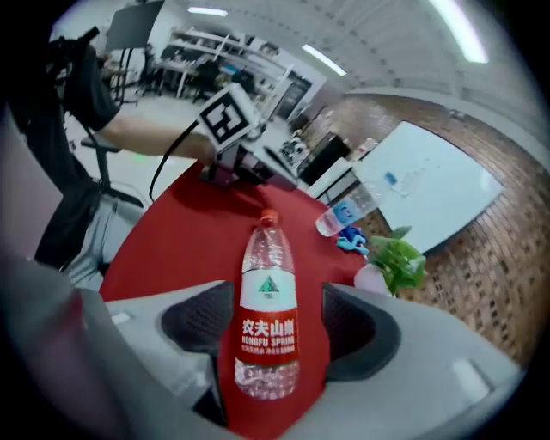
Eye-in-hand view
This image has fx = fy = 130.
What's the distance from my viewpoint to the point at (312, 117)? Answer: approx. 357.6cm
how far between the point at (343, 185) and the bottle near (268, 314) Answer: approx. 191.9cm
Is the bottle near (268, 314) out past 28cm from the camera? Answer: no
